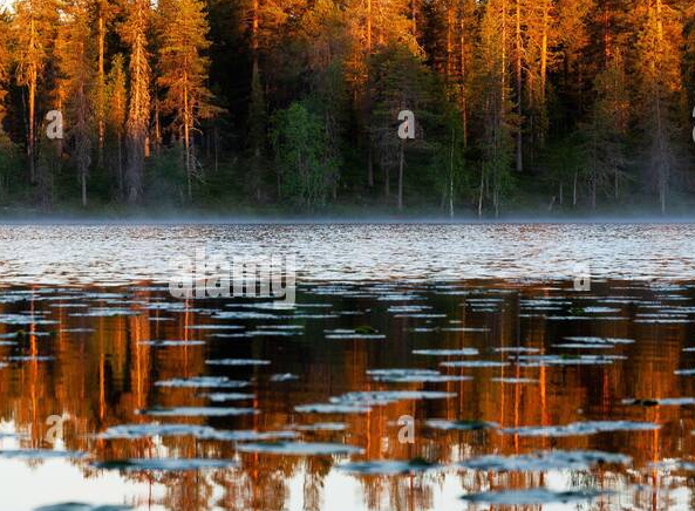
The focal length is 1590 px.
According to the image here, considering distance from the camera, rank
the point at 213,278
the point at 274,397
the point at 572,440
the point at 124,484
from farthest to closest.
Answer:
the point at 213,278
the point at 274,397
the point at 572,440
the point at 124,484

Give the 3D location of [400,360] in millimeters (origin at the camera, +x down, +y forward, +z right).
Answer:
(1057, 16017, 529)

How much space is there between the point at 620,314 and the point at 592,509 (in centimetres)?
1463

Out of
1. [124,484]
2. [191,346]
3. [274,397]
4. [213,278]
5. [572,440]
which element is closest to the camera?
[124,484]

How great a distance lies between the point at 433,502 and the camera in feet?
28.4

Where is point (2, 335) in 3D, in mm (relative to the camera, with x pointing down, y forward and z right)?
(954, 18695, -4111)

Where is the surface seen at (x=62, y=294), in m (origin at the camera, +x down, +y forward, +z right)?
(0.67, 27.06, -4.90)

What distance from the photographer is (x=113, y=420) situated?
38.4 feet

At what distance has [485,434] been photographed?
10973 millimetres

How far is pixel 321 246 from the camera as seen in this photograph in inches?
2199

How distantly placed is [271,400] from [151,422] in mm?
1509

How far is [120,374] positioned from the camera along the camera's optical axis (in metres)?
14.6

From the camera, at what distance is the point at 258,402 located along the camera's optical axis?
12.6m

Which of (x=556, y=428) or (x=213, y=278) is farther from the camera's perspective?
(x=213, y=278)

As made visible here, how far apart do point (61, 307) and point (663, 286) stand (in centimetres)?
1232

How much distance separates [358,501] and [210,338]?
33.6 feet

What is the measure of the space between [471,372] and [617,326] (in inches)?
238

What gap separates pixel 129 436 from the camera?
1086 cm

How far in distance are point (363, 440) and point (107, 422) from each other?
2081mm

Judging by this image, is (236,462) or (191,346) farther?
(191,346)

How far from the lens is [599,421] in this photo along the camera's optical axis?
458 inches

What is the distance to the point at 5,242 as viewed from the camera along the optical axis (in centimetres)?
6108

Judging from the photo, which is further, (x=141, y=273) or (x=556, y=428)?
(x=141, y=273)
